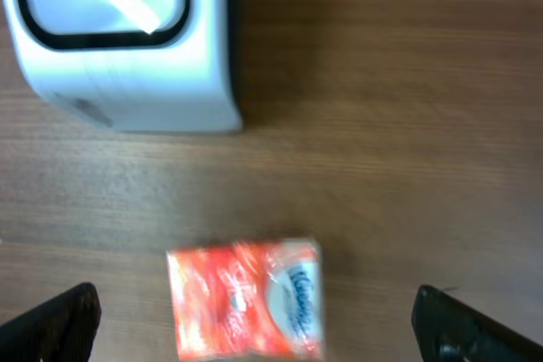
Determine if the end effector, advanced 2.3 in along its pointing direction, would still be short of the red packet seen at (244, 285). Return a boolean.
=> False
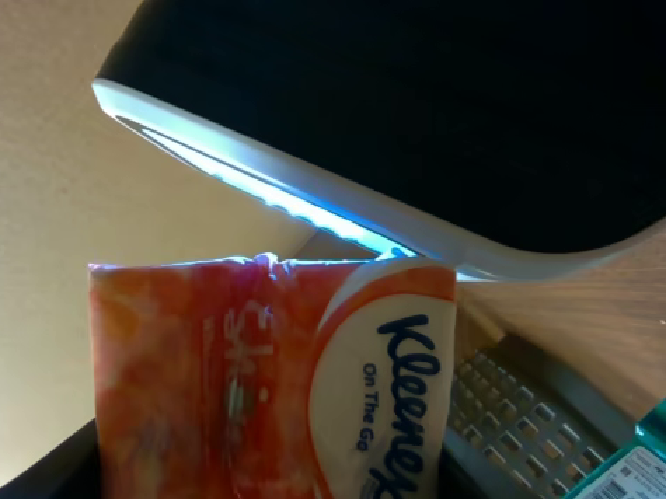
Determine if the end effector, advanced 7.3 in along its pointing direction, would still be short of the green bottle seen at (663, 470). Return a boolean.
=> False
